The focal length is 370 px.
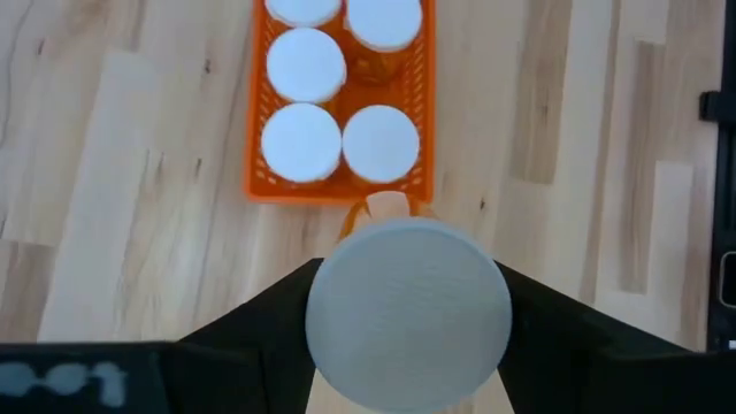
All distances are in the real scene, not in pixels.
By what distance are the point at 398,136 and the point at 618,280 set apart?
22.2cm

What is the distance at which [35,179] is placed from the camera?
0.852 ft

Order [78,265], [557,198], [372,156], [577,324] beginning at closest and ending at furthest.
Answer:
[577,324] < [372,156] < [78,265] < [557,198]

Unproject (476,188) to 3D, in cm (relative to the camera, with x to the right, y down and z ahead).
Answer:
(8.3, -1.8, 29.1)

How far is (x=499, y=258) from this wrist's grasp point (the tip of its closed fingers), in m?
0.200

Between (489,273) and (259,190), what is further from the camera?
(259,190)

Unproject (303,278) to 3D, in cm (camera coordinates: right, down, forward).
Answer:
(-1.6, 1.6, 9.0)

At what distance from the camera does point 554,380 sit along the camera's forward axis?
2.68 inches

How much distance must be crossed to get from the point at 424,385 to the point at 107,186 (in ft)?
0.906

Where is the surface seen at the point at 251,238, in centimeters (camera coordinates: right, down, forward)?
(-8.7, 2.0, 27.1)

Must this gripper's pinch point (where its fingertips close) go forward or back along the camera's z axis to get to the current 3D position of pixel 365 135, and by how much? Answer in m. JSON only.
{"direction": "forward", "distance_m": 0.104}

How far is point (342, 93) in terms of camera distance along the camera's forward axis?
279 millimetres

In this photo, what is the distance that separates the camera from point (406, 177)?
0.754 ft

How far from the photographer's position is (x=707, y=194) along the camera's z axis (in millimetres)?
310

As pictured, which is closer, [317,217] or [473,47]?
[317,217]

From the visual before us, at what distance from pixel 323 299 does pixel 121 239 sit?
0.246 meters

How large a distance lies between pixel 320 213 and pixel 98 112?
17.7 centimetres

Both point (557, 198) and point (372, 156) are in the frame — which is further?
point (557, 198)

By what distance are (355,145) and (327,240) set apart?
0.090 meters

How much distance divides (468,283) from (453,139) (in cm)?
22.7

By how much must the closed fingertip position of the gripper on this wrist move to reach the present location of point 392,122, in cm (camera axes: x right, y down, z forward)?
(0.2, -7.0, 10.5)

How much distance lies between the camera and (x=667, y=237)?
0.303m

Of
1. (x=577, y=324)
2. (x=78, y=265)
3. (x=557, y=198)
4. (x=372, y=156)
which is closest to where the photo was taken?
(x=577, y=324)

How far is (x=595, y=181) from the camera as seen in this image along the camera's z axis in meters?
0.300

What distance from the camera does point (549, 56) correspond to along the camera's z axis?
1.006ft

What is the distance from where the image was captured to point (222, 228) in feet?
0.884

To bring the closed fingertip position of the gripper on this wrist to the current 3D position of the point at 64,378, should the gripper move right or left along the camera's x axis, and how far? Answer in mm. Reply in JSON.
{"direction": "left", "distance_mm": 39}
